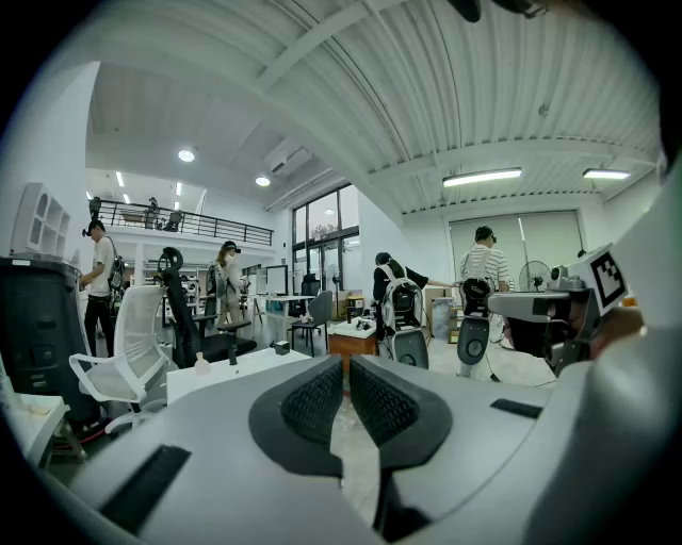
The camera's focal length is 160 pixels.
Q1. Seen from the camera, which is farther off, point [433, 200] or point [422, 149]?
A1. Point [433, 200]

Q2. Of point [413, 229] and point [217, 354], which one is farther from the camera?
A2. Point [413, 229]

Q3. In terms of distance to the camera, which is greater: point [345, 325] or point [450, 268]?
A3. Point [450, 268]

Q4. Let me know the depth of point [399, 224].
A4. 3.79m

